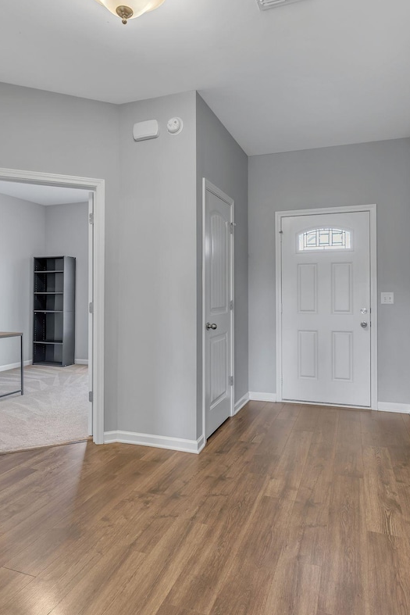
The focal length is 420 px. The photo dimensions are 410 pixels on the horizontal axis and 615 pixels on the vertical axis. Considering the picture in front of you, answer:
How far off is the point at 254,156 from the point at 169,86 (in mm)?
1751

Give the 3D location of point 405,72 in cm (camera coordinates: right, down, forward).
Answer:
(139, -162, 285)

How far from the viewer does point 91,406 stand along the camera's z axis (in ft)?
11.3

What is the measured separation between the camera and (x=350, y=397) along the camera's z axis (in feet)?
14.1

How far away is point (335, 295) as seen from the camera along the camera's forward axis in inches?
171

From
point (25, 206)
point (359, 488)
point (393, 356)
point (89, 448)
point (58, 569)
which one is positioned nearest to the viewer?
point (58, 569)

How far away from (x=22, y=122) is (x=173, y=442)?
8.63ft

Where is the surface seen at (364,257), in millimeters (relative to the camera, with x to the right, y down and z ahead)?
(1618, -510, 4241)

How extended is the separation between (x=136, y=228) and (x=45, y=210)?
505 centimetres

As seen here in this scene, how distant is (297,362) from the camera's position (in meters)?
4.50

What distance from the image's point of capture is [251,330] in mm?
4691

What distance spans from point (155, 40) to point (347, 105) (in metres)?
1.71

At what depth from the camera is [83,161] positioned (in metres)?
3.27

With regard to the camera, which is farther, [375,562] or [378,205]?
[378,205]

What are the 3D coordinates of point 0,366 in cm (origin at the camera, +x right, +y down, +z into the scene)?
(-324, 92, 672)

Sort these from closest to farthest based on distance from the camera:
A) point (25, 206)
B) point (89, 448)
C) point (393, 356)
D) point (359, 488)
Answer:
1. point (359, 488)
2. point (89, 448)
3. point (393, 356)
4. point (25, 206)

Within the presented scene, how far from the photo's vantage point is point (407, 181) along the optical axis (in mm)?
4091

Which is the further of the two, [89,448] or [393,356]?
[393,356]

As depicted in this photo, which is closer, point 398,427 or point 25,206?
point 398,427

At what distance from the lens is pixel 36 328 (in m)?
7.51

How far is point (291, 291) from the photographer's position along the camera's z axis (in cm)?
451

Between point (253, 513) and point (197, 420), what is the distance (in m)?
1.00

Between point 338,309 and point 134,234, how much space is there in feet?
7.42
